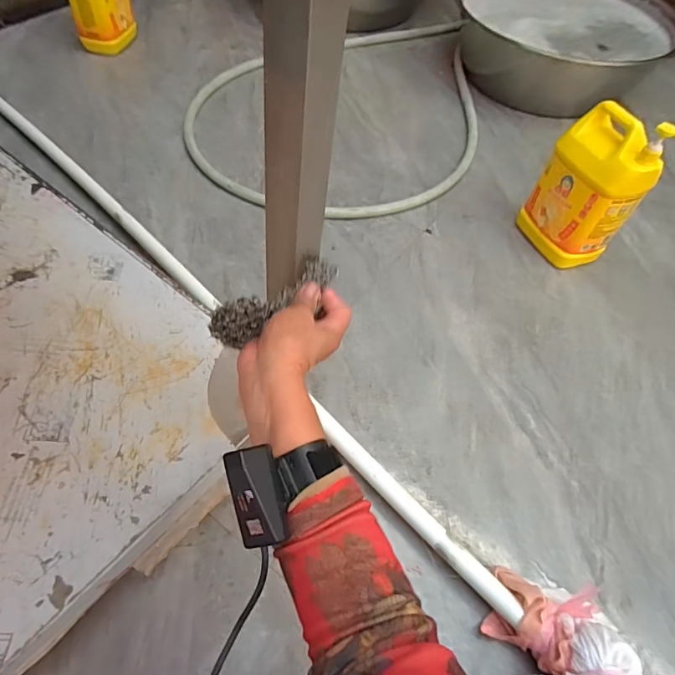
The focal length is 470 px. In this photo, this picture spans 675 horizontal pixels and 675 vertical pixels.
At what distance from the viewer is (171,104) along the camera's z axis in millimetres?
1411

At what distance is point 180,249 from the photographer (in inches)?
41.69

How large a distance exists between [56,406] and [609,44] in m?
1.878

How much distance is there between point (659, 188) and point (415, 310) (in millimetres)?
845

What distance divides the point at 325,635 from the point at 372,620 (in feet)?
0.116

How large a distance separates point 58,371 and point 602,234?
1105 mm

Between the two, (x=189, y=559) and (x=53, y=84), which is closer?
(x=189, y=559)

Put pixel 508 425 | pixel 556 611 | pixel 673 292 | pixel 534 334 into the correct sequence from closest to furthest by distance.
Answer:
pixel 556 611 < pixel 508 425 < pixel 534 334 < pixel 673 292

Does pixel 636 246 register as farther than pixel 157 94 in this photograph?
No

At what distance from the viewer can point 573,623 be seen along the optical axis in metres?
0.638

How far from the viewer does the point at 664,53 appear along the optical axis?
1530 mm

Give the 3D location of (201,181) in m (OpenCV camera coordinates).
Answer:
(-0.359, -0.400, 1.222)

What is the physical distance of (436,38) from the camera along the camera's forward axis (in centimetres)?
191.3

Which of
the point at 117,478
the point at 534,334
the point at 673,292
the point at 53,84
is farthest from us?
the point at 53,84

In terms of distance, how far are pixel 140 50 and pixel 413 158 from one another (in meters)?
1.018

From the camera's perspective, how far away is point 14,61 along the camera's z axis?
4.953ft

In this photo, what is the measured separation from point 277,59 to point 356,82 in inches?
58.77

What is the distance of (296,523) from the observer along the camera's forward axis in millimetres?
331

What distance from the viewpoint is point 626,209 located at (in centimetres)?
104.7

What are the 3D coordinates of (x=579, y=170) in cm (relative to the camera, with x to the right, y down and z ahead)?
(49.4, -33.9, 104.4)

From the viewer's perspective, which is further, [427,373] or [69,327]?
[427,373]

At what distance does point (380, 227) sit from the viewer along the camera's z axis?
1.193 m

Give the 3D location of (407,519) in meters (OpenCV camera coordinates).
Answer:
(0.106, 0.284, 0.712)
